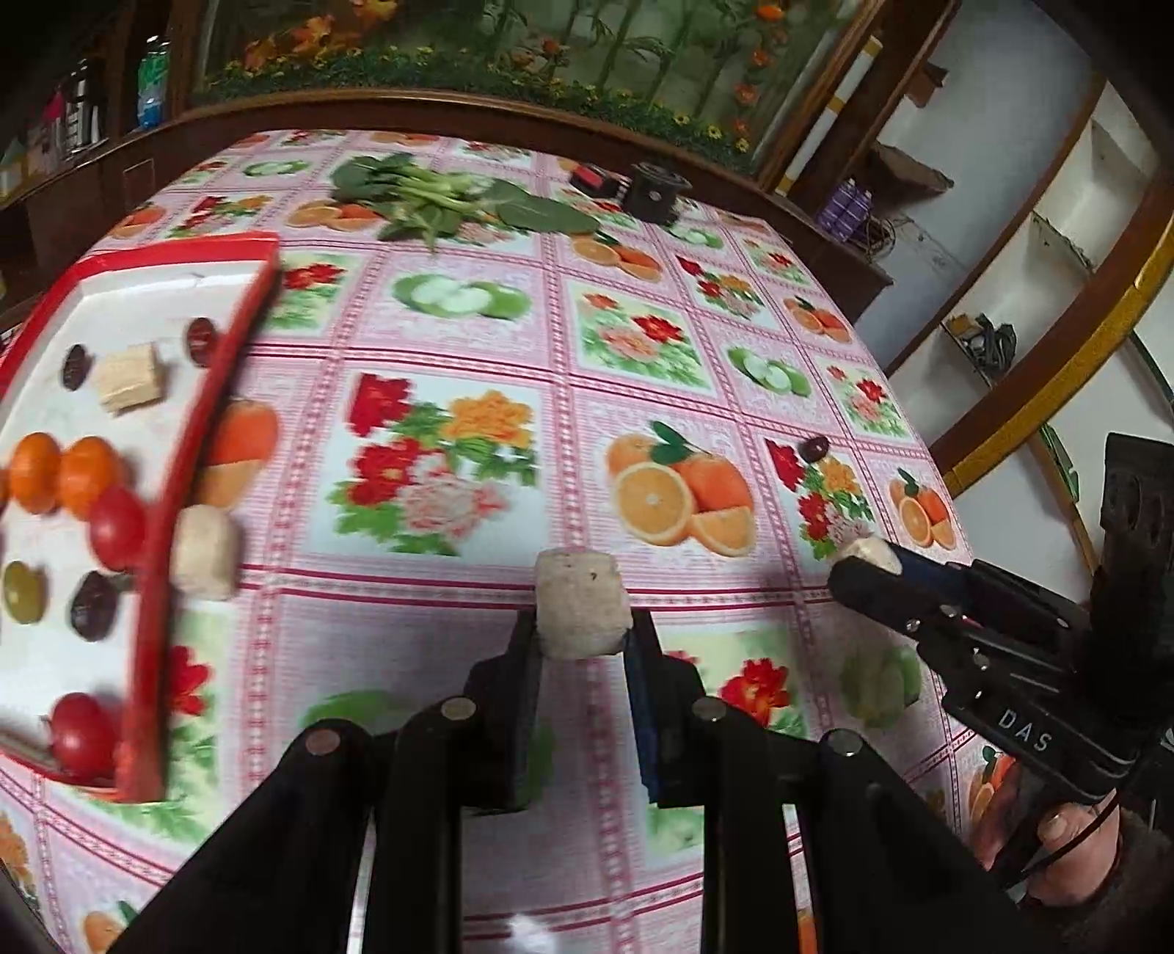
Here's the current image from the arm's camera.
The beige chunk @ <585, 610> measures 0.9 inches across.
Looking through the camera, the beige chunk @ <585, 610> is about 4.2 inches away.
